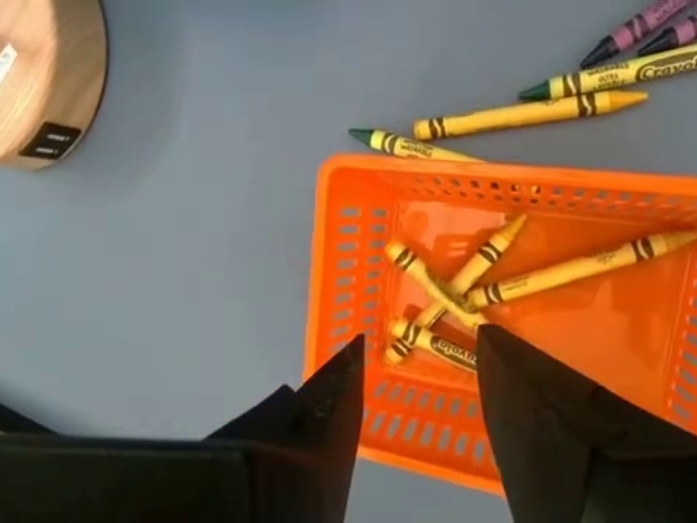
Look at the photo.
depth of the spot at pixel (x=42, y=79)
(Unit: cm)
Approximately 25.2 cm
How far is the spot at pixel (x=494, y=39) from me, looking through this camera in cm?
Approximately 19.9 cm
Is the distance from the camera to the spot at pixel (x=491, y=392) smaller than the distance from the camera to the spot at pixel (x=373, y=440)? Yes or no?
Yes
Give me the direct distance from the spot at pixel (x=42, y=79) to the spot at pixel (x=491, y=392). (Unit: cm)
Approximately 27.6 cm
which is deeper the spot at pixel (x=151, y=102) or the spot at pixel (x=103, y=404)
The spot at pixel (x=103, y=404)
